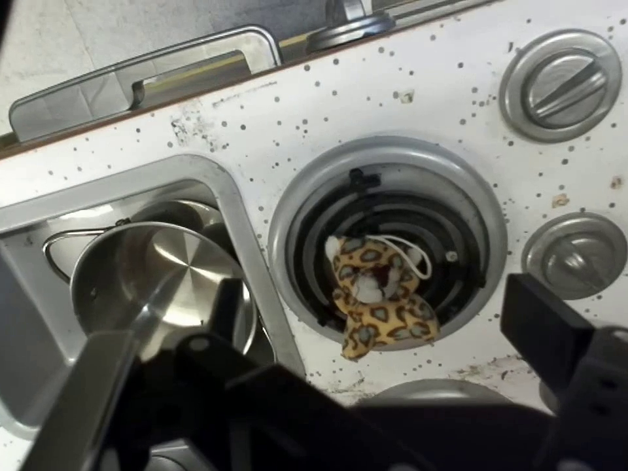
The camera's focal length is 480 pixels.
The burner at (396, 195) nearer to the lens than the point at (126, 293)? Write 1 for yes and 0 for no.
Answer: 1
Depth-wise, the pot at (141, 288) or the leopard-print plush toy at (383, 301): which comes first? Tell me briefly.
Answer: Should be the leopard-print plush toy.
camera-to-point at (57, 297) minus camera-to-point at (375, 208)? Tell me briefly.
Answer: The point at (57, 297) is farther by 14.3 cm.
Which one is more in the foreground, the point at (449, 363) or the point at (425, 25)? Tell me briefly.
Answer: The point at (425, 25), by the look of it.
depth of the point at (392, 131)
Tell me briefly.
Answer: The camera is 25.1 cm from the point at (392, 131).
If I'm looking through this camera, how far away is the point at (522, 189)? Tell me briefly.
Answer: 25.7 cm from the camera.
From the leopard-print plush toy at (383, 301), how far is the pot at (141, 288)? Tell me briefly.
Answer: About 21.0 cm apart.
